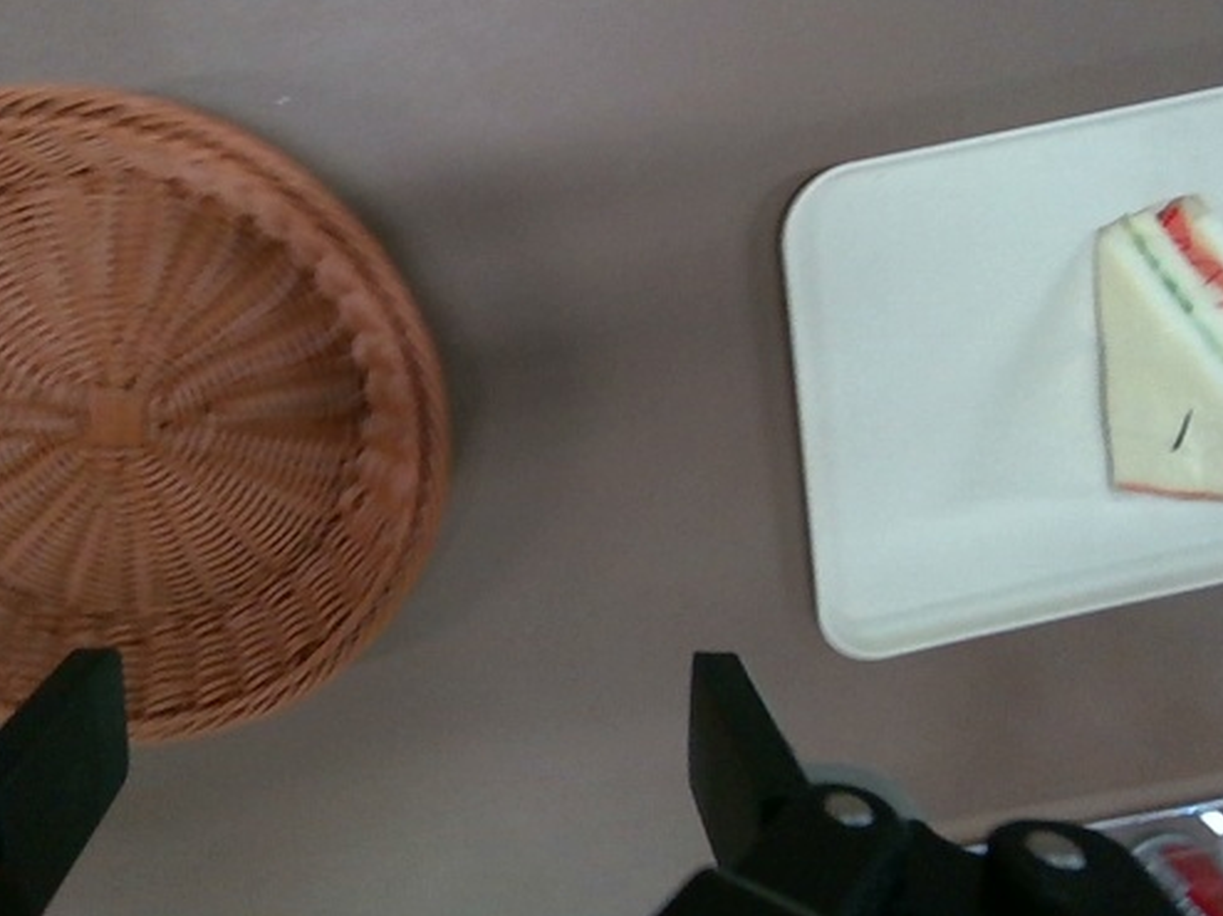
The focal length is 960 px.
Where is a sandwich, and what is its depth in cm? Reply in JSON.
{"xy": [1184, 357], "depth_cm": 42.4}
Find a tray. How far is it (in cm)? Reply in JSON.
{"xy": [951, 394], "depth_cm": 47.8}
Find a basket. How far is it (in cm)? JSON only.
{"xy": [87, 409], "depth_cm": 43.3}
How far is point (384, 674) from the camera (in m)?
0.50
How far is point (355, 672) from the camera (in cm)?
50.1
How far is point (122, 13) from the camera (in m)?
0.40
